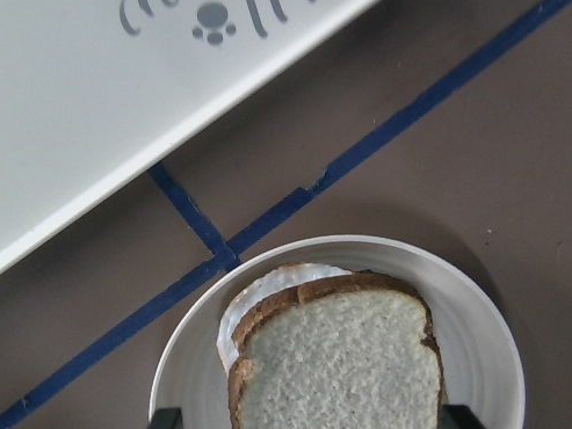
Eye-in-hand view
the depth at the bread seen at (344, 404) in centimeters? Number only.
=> 25
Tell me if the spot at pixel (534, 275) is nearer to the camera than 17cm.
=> no
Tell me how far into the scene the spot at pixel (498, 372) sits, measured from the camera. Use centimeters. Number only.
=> 29
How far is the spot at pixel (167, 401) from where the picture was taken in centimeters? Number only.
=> 28
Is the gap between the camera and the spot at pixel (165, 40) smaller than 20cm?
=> no
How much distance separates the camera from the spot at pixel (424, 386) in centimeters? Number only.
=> 26
